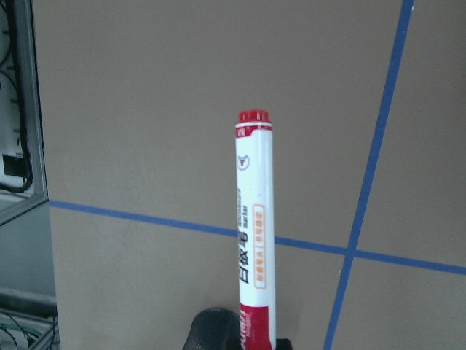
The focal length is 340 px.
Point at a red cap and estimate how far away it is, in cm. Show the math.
Position in the image: (251, 114)
Opposite edges: (239, 115), (268, 115)
Span in pixels = 268 − 239 = 29 px
True span ≈ 1.0 cm
Distance = focal length × true span ÷ span in pixels = 340 × 1.0 ÷ 29 = 11.7 cm
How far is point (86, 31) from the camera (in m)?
0.359
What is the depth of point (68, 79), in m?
0.386
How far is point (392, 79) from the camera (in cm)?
33.2
